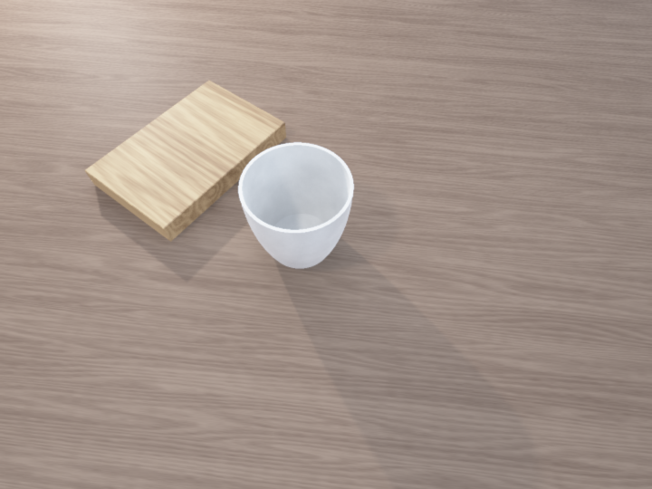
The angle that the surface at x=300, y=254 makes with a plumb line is 8°.
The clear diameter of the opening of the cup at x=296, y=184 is 4 inches.
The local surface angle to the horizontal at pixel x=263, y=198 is 79°.
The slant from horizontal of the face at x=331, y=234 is 85°.
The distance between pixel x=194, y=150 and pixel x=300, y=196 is 5 inches.
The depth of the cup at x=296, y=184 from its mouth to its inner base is 3 inches.
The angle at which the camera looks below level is 59°.
